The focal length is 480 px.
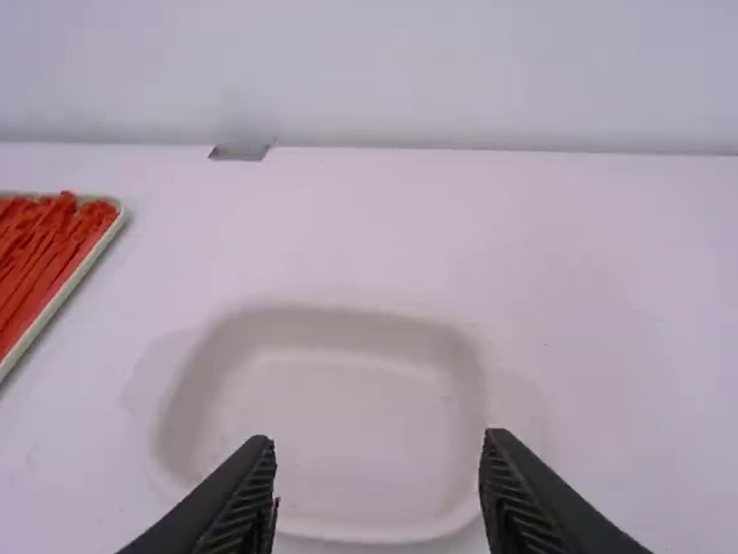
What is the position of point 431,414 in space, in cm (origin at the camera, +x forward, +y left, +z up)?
(29.7, -3.9, -8.7)

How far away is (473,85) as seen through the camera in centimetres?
49.2

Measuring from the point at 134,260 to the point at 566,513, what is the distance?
429 millimetres

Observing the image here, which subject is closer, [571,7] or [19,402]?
[19,402]

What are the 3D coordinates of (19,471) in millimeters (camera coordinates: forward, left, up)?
(288, 213, -118)

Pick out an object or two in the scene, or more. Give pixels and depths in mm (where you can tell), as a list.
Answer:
- white dish [350, 323]: 325 mm
- ties [38, 249]

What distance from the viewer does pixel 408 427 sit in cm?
29.2

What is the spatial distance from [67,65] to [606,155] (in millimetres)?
603

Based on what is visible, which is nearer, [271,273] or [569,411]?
[569,411]

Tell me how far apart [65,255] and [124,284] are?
0.202ft

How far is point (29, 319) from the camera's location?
1.187 ft

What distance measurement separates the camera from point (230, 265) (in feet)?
1.338

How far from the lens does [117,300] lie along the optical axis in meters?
0.385

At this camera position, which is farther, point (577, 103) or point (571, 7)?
point (577, 103)

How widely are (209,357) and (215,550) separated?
0.850 feet

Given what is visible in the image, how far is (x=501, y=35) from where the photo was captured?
1.498 ft

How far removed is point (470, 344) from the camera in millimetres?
291

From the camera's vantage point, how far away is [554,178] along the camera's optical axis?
1.564 feet
